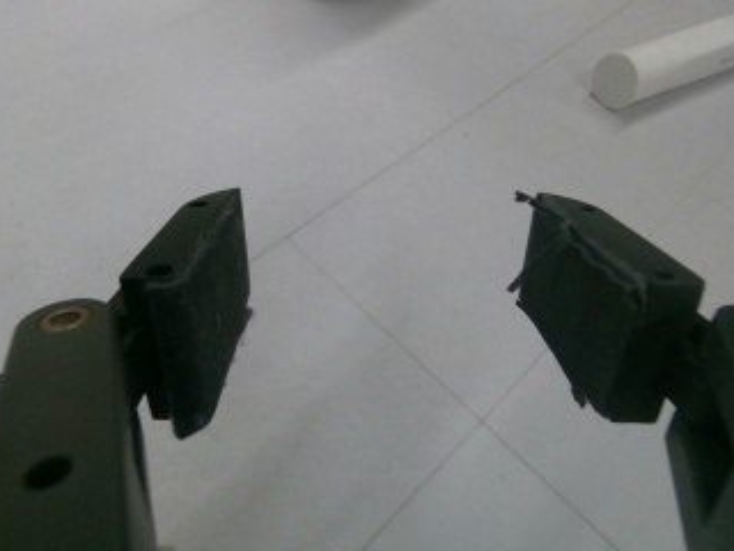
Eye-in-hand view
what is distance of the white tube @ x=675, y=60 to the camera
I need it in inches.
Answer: 8.9 inches
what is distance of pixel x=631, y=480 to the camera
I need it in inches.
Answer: 5.7 inches
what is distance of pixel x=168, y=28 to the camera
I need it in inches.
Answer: 9.9 inches
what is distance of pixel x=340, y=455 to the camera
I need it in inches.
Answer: 5.6 inches
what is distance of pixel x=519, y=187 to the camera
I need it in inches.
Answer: 8.1 inches
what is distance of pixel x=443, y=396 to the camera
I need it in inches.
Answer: 6.1 inches
